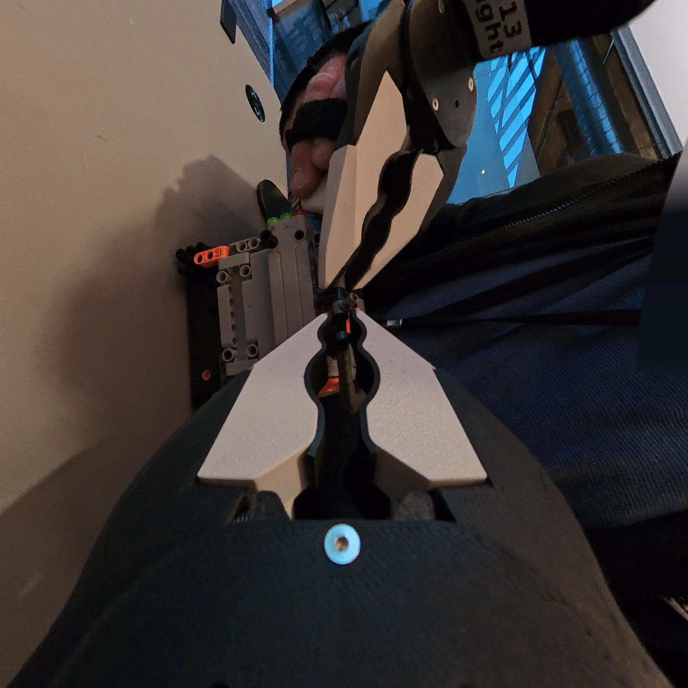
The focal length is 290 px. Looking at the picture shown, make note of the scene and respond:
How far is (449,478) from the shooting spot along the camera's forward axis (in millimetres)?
63

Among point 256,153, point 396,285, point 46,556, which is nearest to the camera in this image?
point 46,556

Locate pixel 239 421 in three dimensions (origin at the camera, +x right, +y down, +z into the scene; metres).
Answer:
(-0.028, 0.021, 0.077)

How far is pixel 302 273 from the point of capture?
15.1 cm

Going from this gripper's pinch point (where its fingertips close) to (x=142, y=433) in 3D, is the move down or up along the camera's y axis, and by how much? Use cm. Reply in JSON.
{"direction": "down", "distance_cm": 6.4}

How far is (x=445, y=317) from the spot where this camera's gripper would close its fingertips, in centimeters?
13.1

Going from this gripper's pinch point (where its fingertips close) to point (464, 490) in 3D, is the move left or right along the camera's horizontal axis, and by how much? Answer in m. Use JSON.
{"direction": "right", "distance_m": 0.025}

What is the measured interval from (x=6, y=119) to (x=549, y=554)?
237mm

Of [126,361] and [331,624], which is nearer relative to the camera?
[331,624]

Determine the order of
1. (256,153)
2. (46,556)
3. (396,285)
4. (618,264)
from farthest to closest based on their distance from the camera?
1. (256,153)
2. (396,285)
3. (618,264)
4. (46,556)

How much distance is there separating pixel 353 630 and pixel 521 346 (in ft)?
0.725

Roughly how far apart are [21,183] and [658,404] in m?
0.339

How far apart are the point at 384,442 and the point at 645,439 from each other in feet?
0.619

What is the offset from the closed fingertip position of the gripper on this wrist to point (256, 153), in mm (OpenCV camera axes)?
(-96, -193, 165)

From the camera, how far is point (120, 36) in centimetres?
18.3

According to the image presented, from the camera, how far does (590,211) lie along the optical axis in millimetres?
231

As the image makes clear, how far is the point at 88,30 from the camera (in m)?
0.164

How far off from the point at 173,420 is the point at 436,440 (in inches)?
6.40

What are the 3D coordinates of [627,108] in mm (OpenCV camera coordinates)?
(2092, -1739, 2127)

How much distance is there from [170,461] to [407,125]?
176mm

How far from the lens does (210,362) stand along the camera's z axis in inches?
7.08

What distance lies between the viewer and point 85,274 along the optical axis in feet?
0.467

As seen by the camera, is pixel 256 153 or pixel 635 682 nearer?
pixel 635 682

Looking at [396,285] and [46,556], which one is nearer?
[46,556]

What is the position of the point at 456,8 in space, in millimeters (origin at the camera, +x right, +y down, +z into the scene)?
(58, -174, 150)

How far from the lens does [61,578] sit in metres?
0.116

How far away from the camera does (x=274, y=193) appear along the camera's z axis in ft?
1.079
